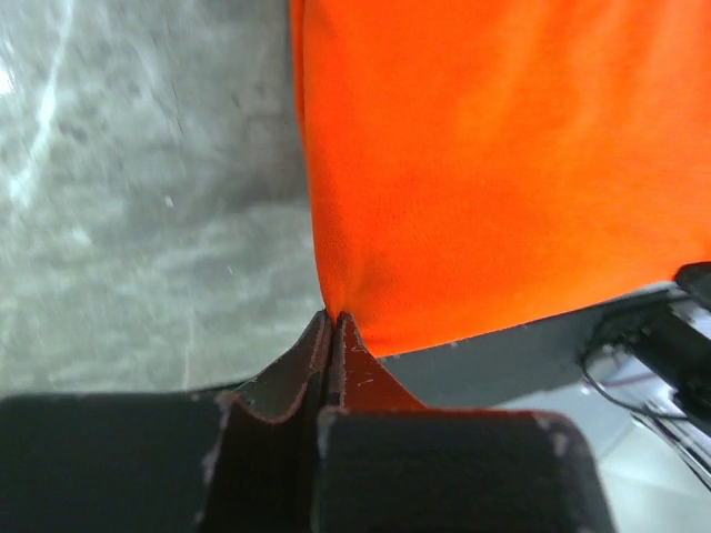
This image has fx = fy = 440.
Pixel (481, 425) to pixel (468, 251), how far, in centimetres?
14.8 centimetres
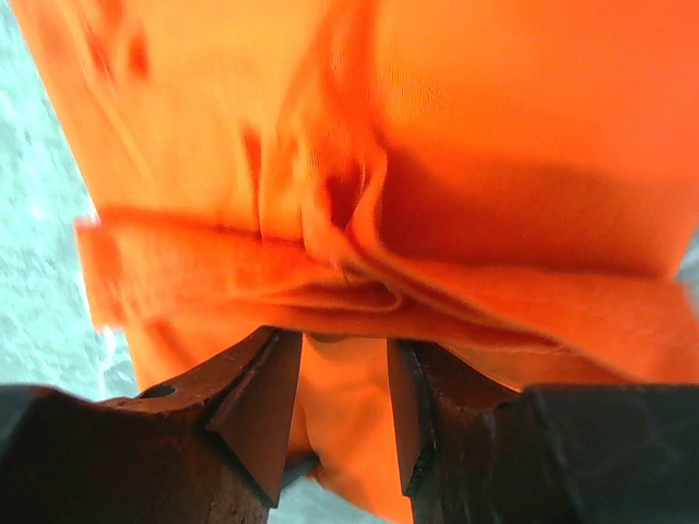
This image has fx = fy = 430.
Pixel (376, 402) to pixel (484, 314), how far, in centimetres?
7.5 centimetres
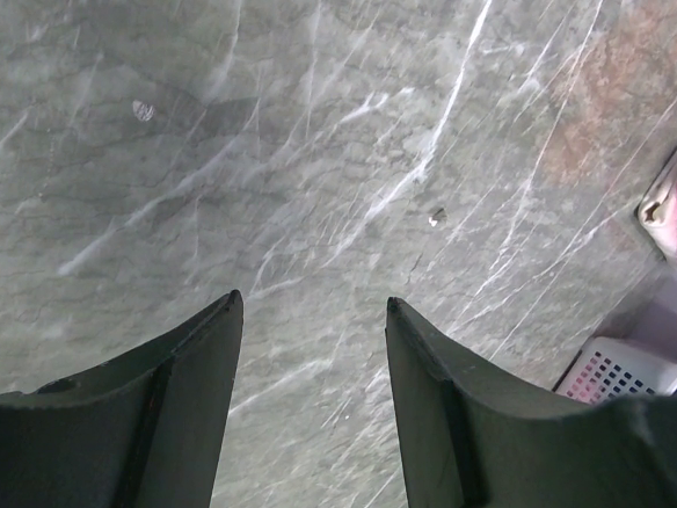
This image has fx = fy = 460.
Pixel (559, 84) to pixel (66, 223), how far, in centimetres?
28.0 centimetres
